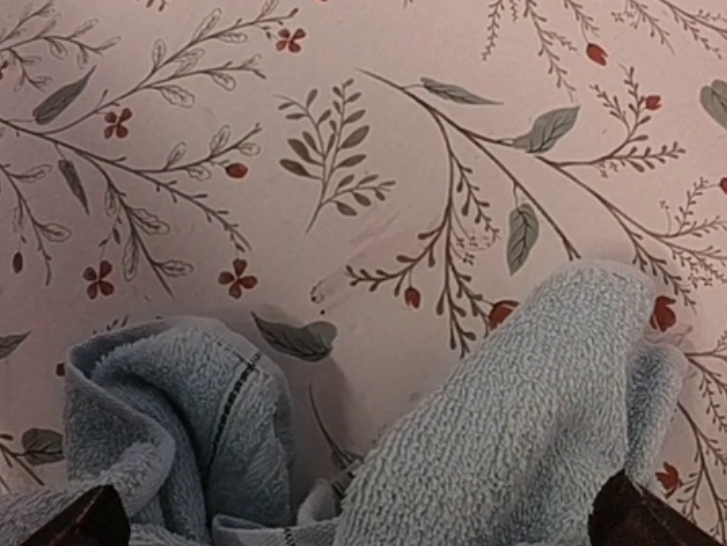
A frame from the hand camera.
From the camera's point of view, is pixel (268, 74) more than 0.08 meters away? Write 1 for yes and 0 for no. 1
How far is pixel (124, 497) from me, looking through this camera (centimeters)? 11.9 centimeters, roughly.
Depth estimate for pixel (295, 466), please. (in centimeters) Looks like 16.8 centimeters.
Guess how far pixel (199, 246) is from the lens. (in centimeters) 18.5 centimeters or so.
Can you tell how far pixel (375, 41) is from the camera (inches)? 7.6 inches, roughly.
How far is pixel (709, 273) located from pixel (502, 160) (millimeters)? They're about 83 millimeters apart.
